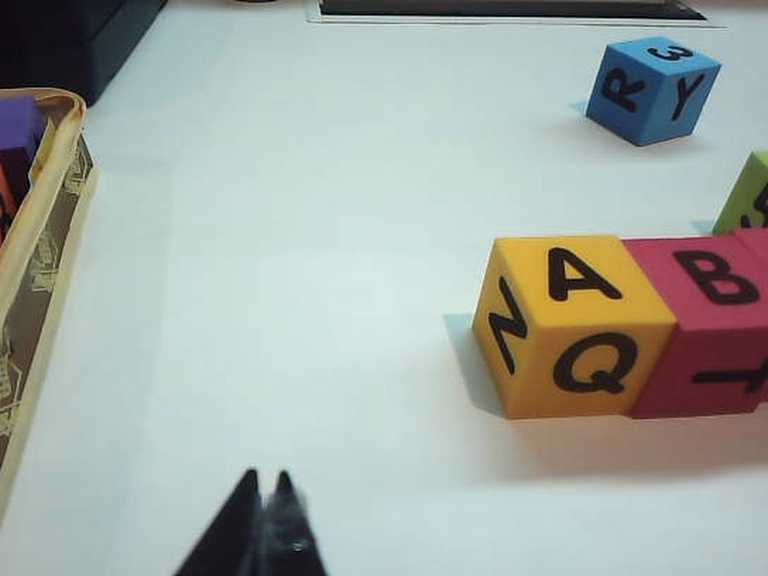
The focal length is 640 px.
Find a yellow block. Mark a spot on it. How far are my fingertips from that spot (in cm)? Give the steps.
Where the fingertips would meet: pixel (265, 496), depth ~ 9.5 cm
Yellow block: pixel (572, 322), depth ~ 22.0 cm
Forward = object depth - fingertip depth = 22.0 - 9.5 = 12.5 cm
Right of the fingertips ~ 9.3 cm
Down from the fingertips ~ -0.9 cm
Total distance = sqrt(forward**2 + right**2 + down**2) = sqrt(12.5**2 + 9.3**2 + (-0.9)**2) = 15.6 cm
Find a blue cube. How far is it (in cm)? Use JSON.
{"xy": [652, 82], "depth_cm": 40.0}
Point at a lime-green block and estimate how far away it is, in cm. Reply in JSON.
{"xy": [744, 209], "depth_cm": 32.4}
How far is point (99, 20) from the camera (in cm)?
42.7
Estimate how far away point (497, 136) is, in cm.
42.5
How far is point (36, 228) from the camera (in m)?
0.26
